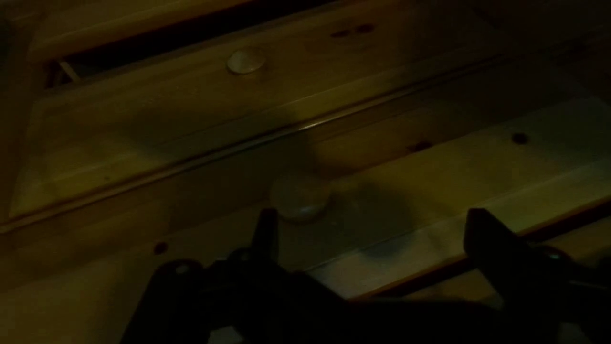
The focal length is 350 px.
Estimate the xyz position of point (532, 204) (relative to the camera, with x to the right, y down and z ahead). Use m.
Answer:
(0.157, 0.021, 0.243)

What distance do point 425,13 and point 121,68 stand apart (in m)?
0.387

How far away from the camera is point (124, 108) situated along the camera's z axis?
0.390 meters

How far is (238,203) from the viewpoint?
278 millimetres

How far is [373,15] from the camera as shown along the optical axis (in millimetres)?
445

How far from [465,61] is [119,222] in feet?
1.184

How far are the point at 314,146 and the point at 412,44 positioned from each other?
18.8 cm

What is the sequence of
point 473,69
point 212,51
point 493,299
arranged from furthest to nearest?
point 212,51 > point 473,69 > point 493,299

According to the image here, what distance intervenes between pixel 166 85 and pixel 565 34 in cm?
45.5

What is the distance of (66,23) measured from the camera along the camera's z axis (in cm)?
47.8

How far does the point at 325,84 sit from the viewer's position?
1.211ft

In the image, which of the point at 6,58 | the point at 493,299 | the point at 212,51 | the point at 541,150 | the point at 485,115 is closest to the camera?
the point at 493,299

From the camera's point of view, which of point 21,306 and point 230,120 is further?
point 230,120

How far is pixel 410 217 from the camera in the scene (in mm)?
246

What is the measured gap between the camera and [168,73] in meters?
0.421

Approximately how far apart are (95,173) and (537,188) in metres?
0.373

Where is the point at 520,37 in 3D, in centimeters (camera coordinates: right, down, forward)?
(24.0, -15.4, 39.5)

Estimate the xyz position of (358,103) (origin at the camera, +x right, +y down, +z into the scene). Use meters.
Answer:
(0.050, -0.069, 0.342)

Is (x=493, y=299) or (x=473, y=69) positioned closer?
(x=493, y=299)

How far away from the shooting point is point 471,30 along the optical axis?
39.9cm

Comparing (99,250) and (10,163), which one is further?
(10,163)

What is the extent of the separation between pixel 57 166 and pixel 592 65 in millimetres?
547

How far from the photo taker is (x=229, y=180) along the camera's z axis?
0.298 m
